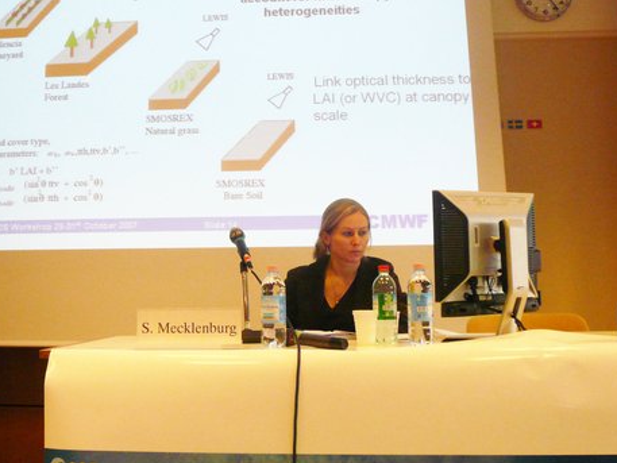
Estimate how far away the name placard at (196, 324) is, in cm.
209.0
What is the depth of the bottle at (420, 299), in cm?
196.0
